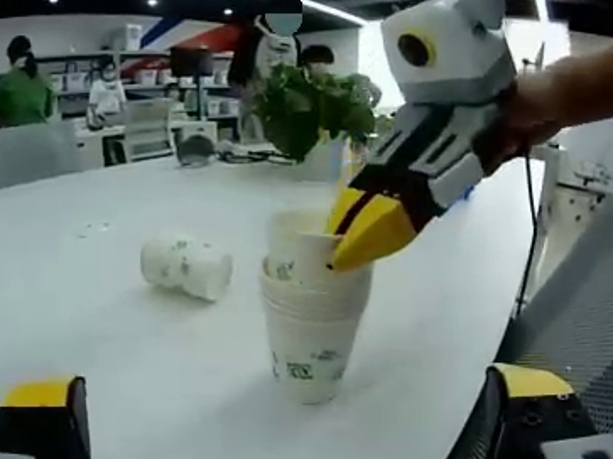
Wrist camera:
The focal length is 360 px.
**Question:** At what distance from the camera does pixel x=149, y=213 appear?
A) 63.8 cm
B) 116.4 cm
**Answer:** A

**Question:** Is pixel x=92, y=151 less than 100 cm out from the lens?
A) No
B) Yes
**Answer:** A

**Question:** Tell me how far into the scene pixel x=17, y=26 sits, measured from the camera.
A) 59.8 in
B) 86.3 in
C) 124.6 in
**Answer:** C

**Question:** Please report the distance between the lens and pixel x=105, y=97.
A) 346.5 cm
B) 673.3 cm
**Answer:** A

